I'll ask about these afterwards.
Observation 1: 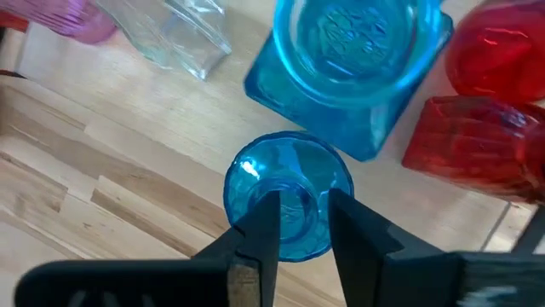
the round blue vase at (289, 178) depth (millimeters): 110
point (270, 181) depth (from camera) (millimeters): 111
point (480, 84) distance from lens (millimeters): 160
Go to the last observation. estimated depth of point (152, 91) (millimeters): 224
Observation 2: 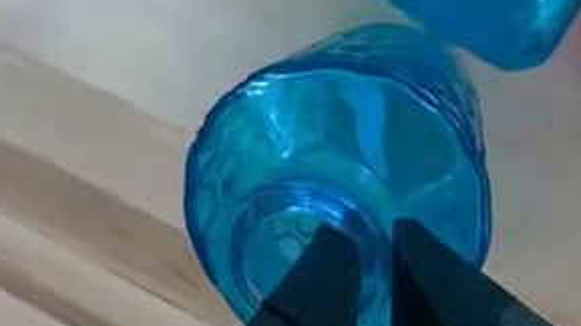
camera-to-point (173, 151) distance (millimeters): 381
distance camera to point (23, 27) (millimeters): 231
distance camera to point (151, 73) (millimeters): 224
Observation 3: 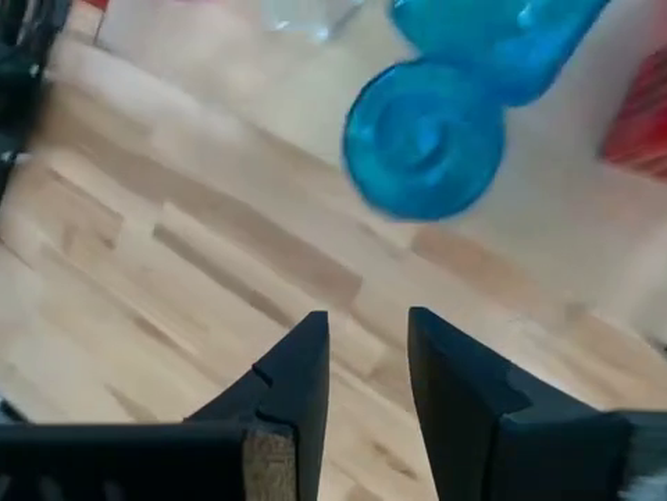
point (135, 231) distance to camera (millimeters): 502
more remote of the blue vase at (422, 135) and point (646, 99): point (646, 99)
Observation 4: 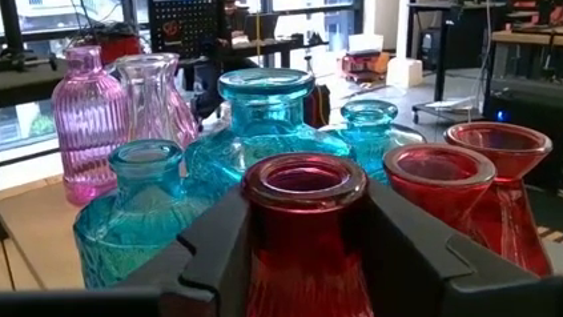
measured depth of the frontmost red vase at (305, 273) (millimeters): 97
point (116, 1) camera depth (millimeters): 3434
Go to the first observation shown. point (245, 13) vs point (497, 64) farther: point (245, 13)
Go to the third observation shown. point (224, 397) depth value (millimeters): 65
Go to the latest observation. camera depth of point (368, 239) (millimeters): 98
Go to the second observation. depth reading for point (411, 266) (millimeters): 86
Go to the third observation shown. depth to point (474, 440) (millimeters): 68
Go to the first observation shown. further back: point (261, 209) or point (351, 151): point (351, 151)
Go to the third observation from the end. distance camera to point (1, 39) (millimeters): 233
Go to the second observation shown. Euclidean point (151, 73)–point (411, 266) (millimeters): 159
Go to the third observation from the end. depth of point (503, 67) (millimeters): 121
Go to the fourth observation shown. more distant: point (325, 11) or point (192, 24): point (325, 11)
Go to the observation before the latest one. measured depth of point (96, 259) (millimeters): 523
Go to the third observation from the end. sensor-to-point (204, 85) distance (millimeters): 221
